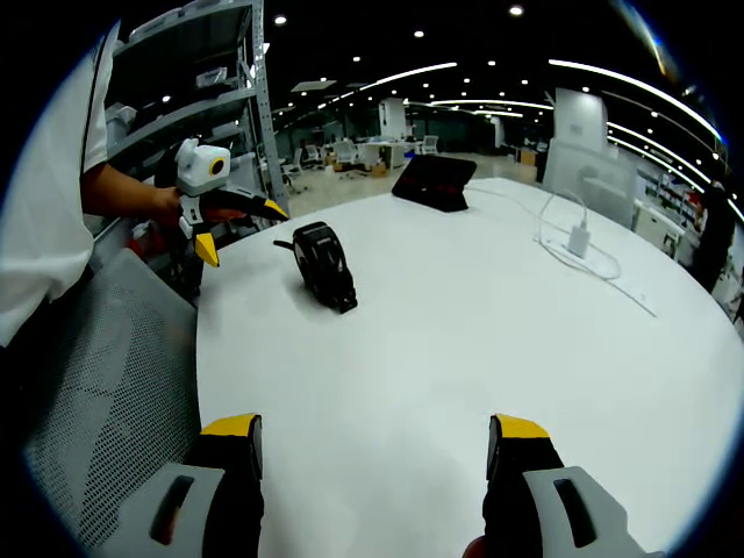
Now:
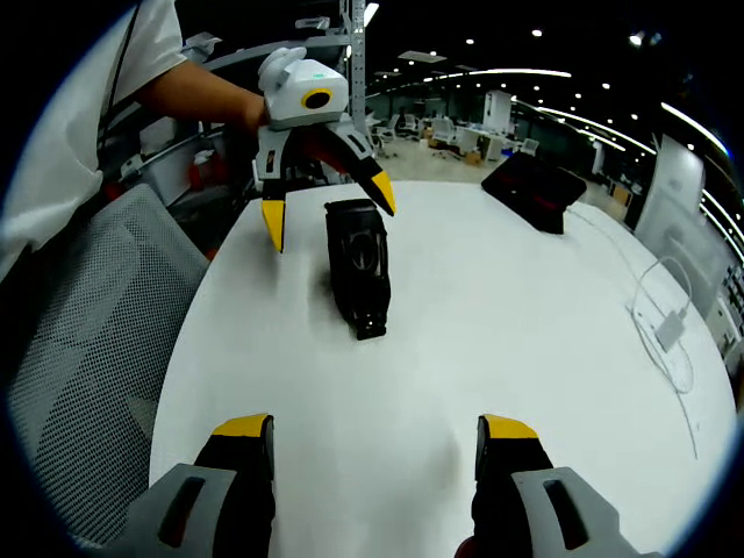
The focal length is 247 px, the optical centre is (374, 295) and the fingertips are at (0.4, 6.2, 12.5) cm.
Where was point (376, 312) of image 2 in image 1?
[347, 292]
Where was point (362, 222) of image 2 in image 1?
[322, 234]
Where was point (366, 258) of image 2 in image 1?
[333, 255]
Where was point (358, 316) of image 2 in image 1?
[337, 299]
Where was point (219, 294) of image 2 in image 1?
[220, 321]
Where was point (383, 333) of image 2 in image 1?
[356, 305]
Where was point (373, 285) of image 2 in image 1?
[339, 277]
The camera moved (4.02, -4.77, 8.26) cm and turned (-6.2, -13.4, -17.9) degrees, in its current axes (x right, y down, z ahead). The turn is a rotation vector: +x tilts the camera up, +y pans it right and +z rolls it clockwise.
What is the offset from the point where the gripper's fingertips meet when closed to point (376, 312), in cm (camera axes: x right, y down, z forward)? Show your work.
Match in image 1: (347, 292)
Lens distortion: small
With the camera's turn undone = (347, 292) rotated by (6.2, 13.4, 17.9) degrees = (411, 266)
Disparity in y = 266 - 312 = -46 px
Pixels from centre = 266 - 295 = -29 px
Depth = (focal length · move down - pixels from centre · move ahead) / disparity = (247 · (-4.77) - (-29) · 8.26) / (-46) = (-1178.19 - (-239.54)) / (-46) = -938.65 / (-46) = 20.4 cm
Right of the camera = (x - centre x) · depth / focal length = (376 - 374) · 20.4 / 247 = 0.2 cm
Down from the camera = (y - centre y) · depth / focal length = (312 - 295) · 20.4 / 247 = 1.4 cm
From the fingertips = (right, down, depth) - fingertips = (0.2, 1.4, 20.4) - (0.4, 6.2, 12.5) = (-0.2, -4.8, 7.9) cm
Between the fingers? no
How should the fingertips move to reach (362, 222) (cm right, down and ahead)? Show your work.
Match in image 1: (322, 234)
Lens distortion: small
With the camera's turn undone = (322, 234) rotated by (6.2, 13.4, 17.9) degrees = (405, 202)
Disparity in x = 405 - 362 = 43 px
Pixels from centre = 405 - 374 = 31 px
Depth = (focal length · move right - pixels from centre · move ahead) / disparity = (247 · 4.02 - 31 · 8.26) / 43 = (992.94 - 256.06) / 43 = 736.88 / 43 = 17.1 cm
Right of the camera ≈ -0.9 cm
Down from the camera ≈ -5.3 cm
From the fingertips = (right, down, depth) - fingertips = (-0.9, -5.3, 17.1) - (0.4, 6.2, 12.5) = (-1.3, -11.5, 4.6) cm
Between the fingers? no
